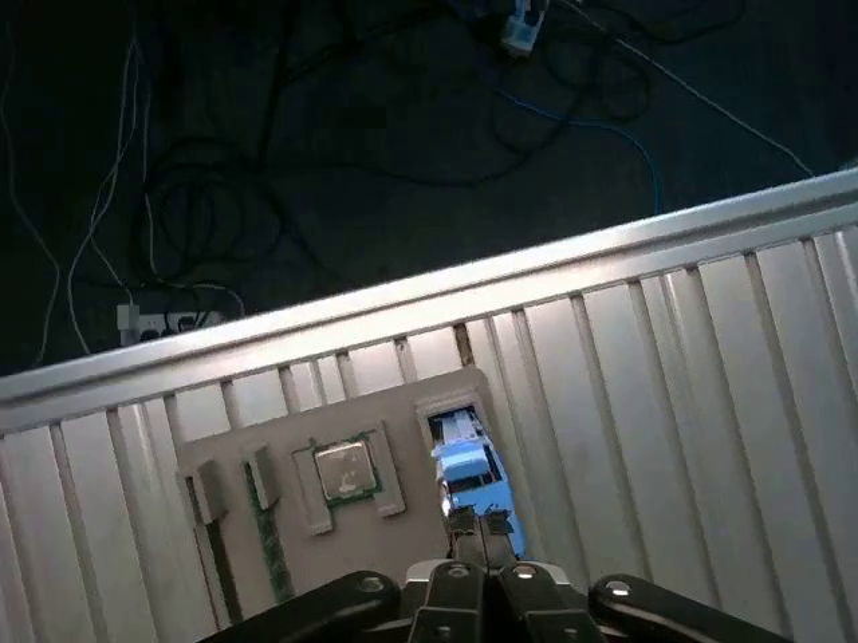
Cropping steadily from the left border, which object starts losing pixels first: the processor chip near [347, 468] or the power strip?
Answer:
the power strip
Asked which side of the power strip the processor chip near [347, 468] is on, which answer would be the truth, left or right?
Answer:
right
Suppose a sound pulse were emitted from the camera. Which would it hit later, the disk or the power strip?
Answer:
the power strip
